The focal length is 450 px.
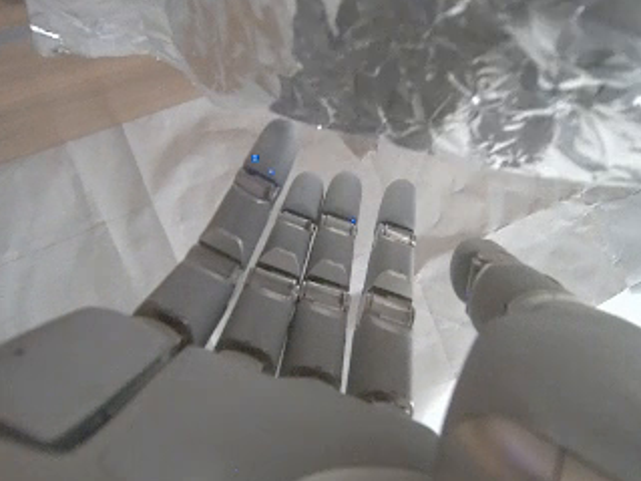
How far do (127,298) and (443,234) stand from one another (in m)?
0.35

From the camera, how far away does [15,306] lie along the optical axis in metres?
0.46

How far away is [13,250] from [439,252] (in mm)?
441

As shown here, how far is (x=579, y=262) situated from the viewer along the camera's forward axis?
1.723 ft

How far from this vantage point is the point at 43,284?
1.519 ft

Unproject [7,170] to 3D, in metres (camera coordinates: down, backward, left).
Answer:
(-0.061, -0.456, 0.302)

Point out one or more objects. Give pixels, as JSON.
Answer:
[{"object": "foil", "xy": [599, 61]}]

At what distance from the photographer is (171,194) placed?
0.48 m

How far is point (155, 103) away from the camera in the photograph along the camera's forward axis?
44.7 cm

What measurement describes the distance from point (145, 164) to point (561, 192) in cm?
47.7

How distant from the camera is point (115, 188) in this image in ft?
1.55

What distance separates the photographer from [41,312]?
463 mm

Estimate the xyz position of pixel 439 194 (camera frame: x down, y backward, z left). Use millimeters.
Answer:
(-48, -517, -139)

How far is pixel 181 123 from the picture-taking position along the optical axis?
1.591ft

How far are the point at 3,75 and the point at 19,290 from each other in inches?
10.48
